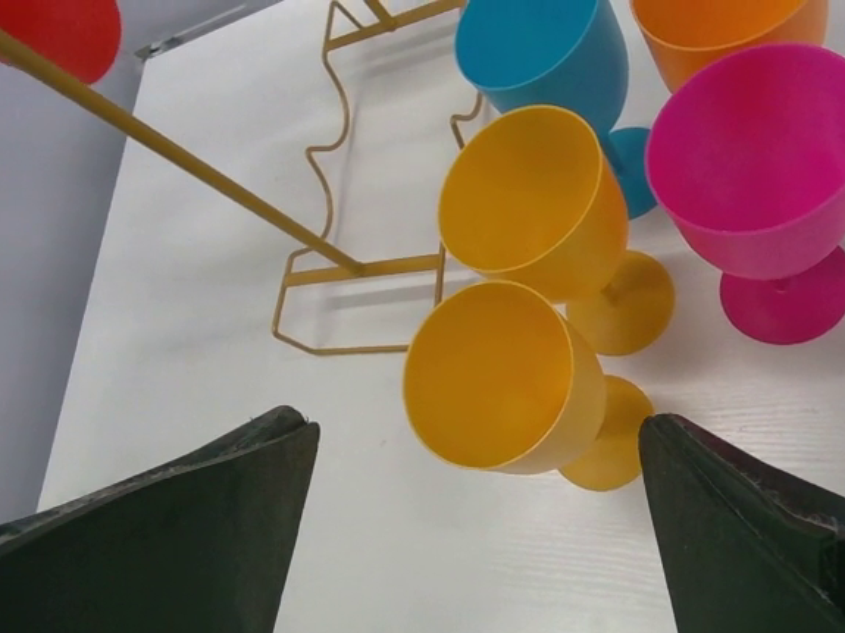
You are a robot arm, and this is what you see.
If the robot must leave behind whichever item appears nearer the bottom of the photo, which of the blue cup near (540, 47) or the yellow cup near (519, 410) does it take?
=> The blue cup
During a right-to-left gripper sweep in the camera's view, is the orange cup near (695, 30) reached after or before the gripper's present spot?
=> Before
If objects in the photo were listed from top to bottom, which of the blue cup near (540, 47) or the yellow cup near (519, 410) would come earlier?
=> The blue cup
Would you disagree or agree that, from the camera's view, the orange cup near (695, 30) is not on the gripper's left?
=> Agree
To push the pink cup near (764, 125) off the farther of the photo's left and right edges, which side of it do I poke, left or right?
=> Right
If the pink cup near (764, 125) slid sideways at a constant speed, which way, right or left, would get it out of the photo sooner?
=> Right
